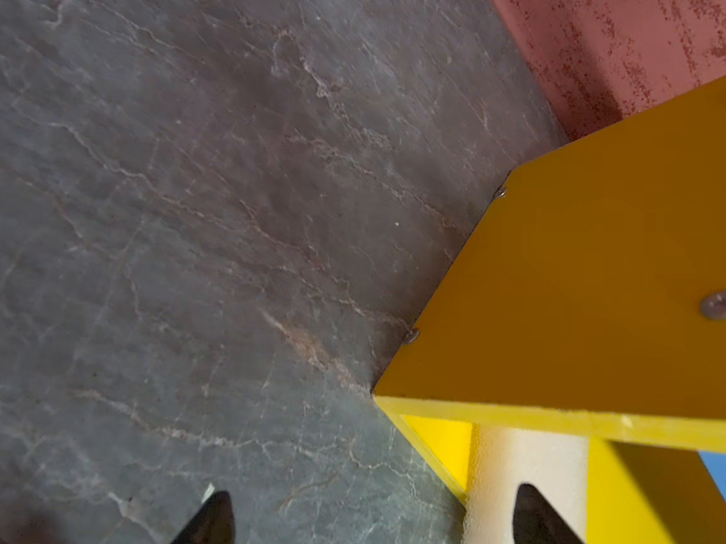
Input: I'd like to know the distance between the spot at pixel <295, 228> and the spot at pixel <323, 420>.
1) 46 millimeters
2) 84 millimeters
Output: 2) 84 millimeters
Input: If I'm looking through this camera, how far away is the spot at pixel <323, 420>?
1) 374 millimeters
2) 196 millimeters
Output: 2) 196 millimeters
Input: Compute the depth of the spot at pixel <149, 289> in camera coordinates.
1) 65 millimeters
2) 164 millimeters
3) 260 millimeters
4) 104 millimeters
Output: 2) 164 millimeters
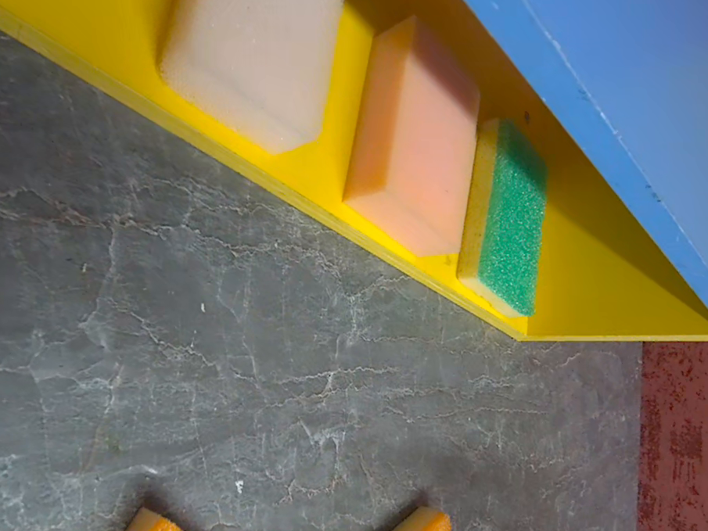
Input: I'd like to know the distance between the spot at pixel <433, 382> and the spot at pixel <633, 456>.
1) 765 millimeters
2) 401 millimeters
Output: 2) 401 millimeters
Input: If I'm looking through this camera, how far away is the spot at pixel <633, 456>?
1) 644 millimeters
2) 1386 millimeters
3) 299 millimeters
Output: 1) 644 millimeters
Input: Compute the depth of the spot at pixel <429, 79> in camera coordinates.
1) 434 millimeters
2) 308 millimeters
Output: 2) 308 millimeters
